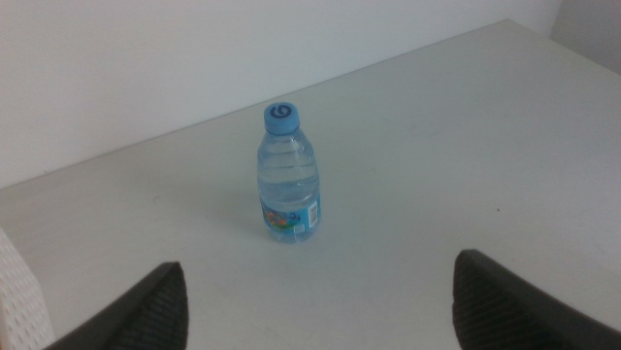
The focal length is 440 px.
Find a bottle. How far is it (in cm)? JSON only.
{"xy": [289, 175], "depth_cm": 41.5}
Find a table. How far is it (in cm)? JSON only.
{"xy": [466, 136], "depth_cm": 60.9}
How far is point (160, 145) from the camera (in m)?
0.627
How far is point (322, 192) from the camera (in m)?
0.547
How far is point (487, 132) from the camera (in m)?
0.611
